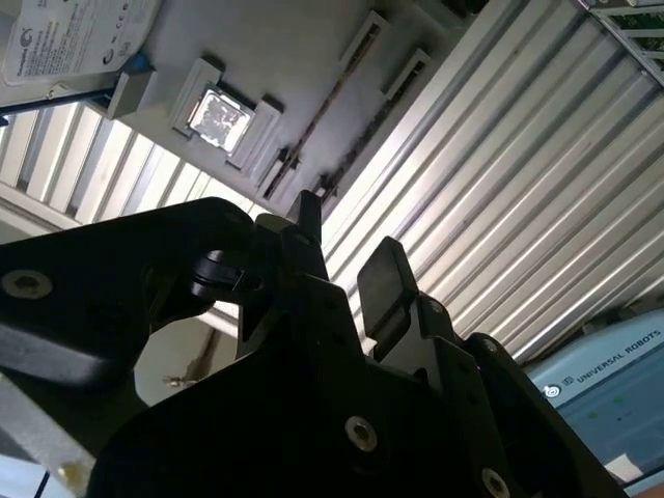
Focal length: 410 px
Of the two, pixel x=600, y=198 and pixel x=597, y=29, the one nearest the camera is pixel x=597, y=29.
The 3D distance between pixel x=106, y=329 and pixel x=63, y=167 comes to 13 in.
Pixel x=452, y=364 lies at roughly 4 in from the camera.
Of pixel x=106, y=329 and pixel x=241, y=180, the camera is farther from pixel x=241, y=180.
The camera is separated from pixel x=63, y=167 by 13 in.
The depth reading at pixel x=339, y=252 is 14 in.
